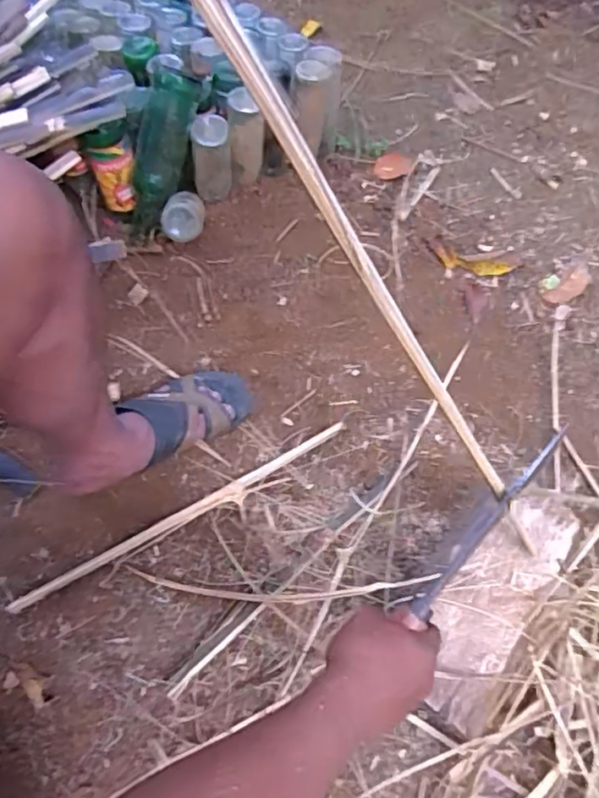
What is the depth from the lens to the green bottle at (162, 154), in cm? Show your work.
Opposite edges: (176, 72), (144, 240)
Physical size across the line of sight ~ 26.8 cm
Size in the image = sqrt((176 - 144)**2 + (240 - 72)**2) = 171 px
Focal length ~ 600 px
Depth = focal length * physical size / size in the image = 600 * 26.8 / 171 = 94.0 cm
